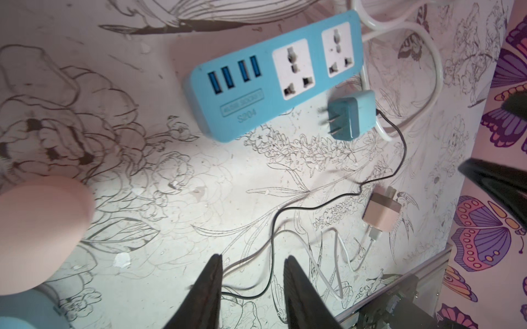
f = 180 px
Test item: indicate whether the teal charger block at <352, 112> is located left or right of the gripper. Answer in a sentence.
To reach the teal charger block at <352, 112>, the hand has to go right.
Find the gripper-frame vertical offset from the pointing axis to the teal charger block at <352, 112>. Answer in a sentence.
For the arm to point straight at the teal charger block at <352, 112>, its up/down shift in the gripper's own frame is 0.045 metres up.
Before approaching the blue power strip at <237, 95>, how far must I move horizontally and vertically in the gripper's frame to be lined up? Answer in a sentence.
The in-plane displacement from the gripper axis to the blue power strip at <237, 95> amounts to 0.012 metres left and 0.069 metres up.
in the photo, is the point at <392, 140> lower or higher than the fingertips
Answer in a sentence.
The point at <392, 140> is higher in the photo.
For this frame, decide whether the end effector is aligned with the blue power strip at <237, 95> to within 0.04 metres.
Nope
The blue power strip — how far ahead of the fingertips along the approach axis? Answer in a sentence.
The forward offset of the blue power strip from the gripper's fingertips along the gripper's pointing direction is 0.067 metres.
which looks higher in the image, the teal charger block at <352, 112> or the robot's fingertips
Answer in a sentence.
The teal charger block at <352, 112> is higher in the image.
